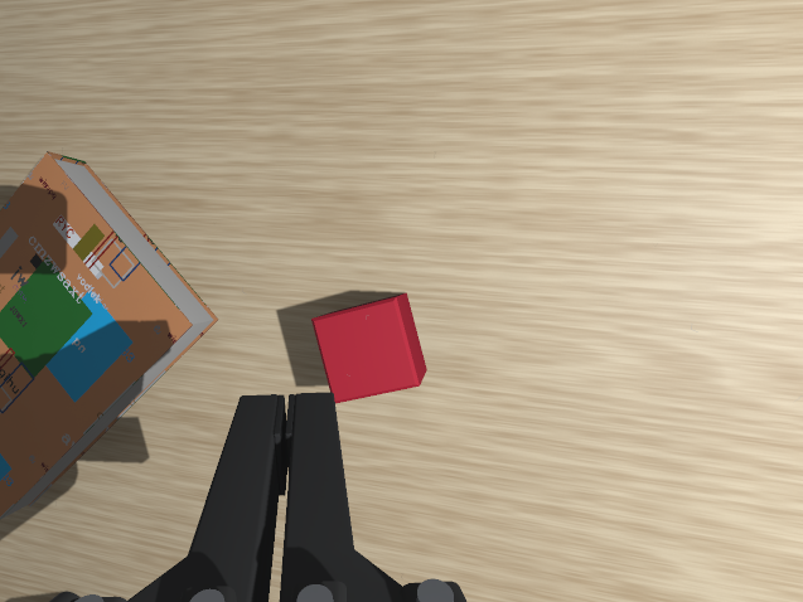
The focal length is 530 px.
Which is closer to your fingertips, the cube seen at (369, 349) or the point at (801, 5)? Answer: cube seen at (369, 349)
How far ahead of your fingertips is the book seen at (42, 338), counting only the way the gripper faces, in centimeters? Just the number. Answer: 16.6
right of the claw: the point at (378, 525)? Answer: yes
offset fingertips→the point at (548, 59), gripper frame, all three axes
In centimeters, please. Just the number. Positive means right and down and forward. Answer: (11.3, -7.8, 16.8)
need to line the fingers up with the book seen at (42, 338), which way, left or right? Answer: left
Quick one: depth of the point at (378, 525), in centimeters? Just the number. Answer: 28.1
